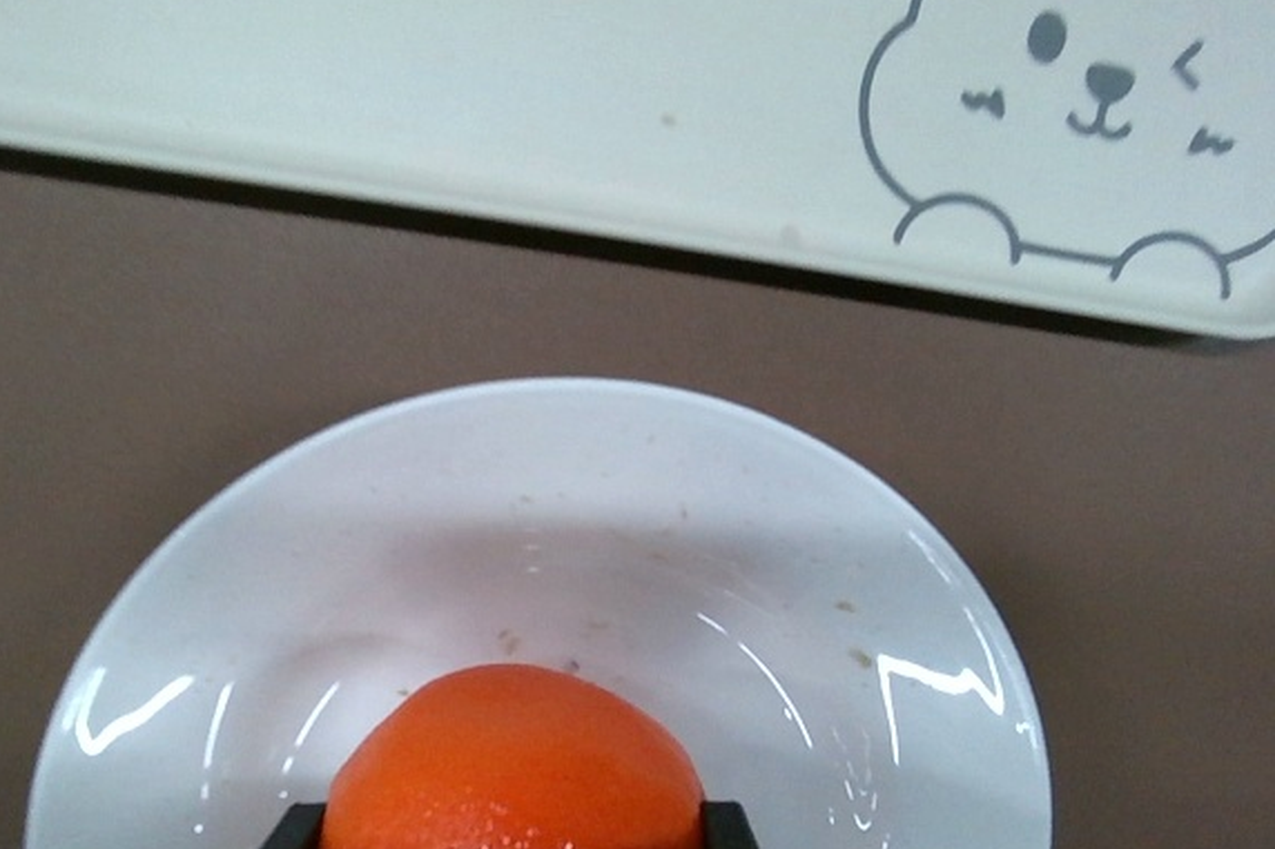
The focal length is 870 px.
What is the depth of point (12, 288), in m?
0.187
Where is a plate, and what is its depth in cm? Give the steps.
Pixel: (658, 542)
Edges: (70, 676), (1021, 666)
Apparent size = √((1021 − 70)² + (676 − 666)²) = 951 px
True size ≈ 20.2 cm
Depth = focal length × true size / apparent size = 870 × 20.2 / 951 = 18.5 cm
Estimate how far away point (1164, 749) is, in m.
0.235
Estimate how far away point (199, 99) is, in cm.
18.0
